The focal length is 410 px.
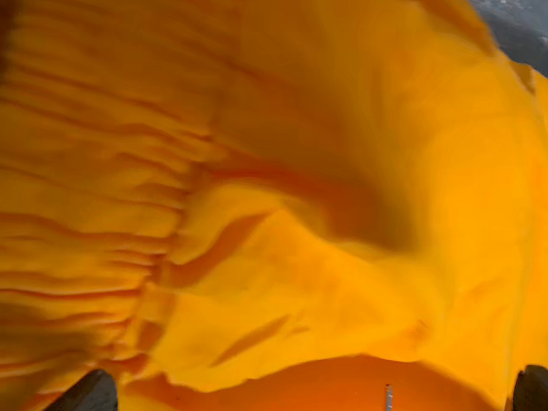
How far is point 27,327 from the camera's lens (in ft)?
0.300

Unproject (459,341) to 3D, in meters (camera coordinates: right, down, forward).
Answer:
(0.077, 0.052, 0.167)

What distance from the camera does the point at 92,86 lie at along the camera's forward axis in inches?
3.39

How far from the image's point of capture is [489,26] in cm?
20.1

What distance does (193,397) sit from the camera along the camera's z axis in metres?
0.124

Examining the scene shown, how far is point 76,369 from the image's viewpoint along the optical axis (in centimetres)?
9.8

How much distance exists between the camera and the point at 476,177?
0.120 metres

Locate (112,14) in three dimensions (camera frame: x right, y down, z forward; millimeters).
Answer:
(-32, -37, 84)

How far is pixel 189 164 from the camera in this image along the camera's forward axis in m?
0.096

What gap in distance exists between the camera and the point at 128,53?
0.284 ft

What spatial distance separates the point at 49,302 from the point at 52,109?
0.120ft

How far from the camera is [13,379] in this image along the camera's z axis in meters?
0.093

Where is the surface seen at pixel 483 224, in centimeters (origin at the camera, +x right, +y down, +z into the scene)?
(7.1, 0.6, 13.1)
